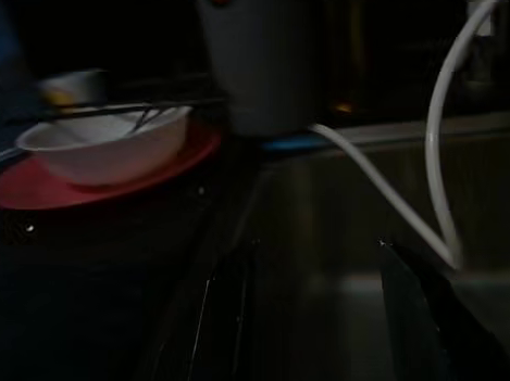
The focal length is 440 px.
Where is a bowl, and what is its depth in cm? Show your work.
Pixel: (87, 150)
Endpoints: (38, 157), (183, 141)
Apparent size = √((183 - 38)² + (157 - 141)²) = 146 px
Real size ≈ 12.3 cm
Distance from the camera = focal length × real size / apparent size = 440 × 12.3 / 146 = 37.1 cm
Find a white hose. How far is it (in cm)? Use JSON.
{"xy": [449, 250], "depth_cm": 37.1}
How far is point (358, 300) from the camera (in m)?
0.540
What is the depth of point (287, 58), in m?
0.452
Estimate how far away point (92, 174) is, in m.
0.372
